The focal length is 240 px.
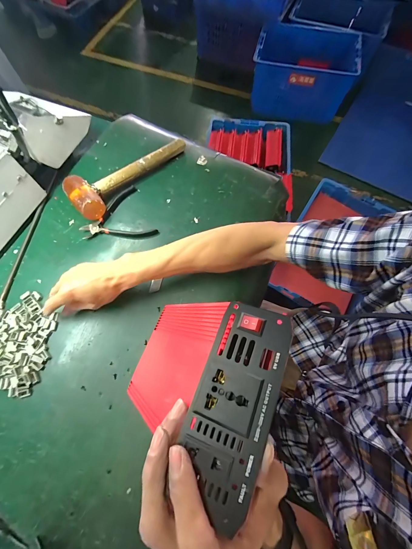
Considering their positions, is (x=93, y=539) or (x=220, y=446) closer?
(x=220, y=446)

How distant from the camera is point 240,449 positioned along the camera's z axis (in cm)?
16.0

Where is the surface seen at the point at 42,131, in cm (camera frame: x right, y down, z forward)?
(-31.3, -27.4, 45.7)

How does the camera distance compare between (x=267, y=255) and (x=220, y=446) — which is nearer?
(x=220, y=446)

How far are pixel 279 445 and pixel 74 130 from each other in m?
0.760

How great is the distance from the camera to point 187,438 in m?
0.164

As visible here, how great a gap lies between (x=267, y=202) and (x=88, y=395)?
19.51 inches

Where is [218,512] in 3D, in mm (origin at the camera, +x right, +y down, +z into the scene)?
(8, 148, 148)

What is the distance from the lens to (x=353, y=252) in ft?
0.919

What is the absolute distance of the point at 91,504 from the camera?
34.0 cm

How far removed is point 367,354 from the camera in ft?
0.892

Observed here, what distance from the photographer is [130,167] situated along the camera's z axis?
0.511m

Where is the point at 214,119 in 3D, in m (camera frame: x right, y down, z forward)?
(0.043, -0.772, 1.192)

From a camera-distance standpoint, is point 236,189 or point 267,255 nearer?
point 267,255

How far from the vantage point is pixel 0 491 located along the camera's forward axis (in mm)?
345

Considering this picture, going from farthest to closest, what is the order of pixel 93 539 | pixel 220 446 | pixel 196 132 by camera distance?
1. pixel 196 132
2. pixel 93 539
3. pixel 220 446

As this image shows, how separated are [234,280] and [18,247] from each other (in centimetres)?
44.3

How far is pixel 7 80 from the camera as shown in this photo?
575mm

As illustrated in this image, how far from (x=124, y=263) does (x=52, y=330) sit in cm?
18.6

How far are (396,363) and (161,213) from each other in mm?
457

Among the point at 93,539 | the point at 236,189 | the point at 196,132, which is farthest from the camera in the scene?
the point at 196,132

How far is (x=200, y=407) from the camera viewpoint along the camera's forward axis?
17.1cm

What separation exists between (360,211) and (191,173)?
0.870 meters
